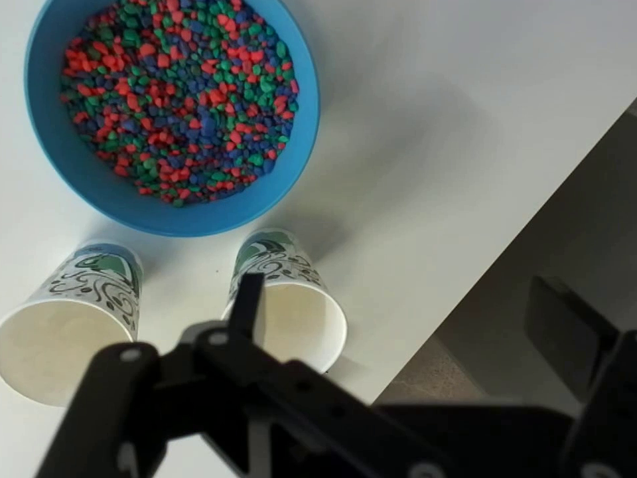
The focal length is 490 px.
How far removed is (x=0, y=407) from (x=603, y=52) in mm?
609

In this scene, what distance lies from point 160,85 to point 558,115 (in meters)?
0.315

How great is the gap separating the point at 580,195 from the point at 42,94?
0.684 meters

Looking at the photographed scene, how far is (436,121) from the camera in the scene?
1.293 feet

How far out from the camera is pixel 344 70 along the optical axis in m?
0.365

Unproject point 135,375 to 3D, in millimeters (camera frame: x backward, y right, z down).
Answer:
(-98, -38, 28)

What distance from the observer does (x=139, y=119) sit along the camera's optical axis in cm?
32.2

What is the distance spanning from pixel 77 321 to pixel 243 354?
13.00 inches

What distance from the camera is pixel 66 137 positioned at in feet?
1.016

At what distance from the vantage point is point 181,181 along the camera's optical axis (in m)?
0.345

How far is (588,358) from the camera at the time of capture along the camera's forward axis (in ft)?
0.421

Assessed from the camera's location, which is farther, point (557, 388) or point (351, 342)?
point (557, 388)

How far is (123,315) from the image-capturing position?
315 mm

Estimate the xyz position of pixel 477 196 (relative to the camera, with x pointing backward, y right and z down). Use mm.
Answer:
(-430, 138, -37)

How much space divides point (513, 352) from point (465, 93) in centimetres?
41.6

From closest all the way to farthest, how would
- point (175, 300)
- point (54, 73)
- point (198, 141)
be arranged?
point (54, 73) < point (198, 141) < point (175, 300)

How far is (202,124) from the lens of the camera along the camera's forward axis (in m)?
0.331

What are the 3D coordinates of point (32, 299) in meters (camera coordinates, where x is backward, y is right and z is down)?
(-0.291, -0.174, 0.037)

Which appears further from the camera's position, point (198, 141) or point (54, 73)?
point (198, 141)

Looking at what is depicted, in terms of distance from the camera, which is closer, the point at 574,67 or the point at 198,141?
the point at 198,141

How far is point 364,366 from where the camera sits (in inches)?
19.54

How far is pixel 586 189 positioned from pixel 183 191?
0.595 meters

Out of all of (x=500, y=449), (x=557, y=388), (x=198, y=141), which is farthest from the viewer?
(x=557, y=388)
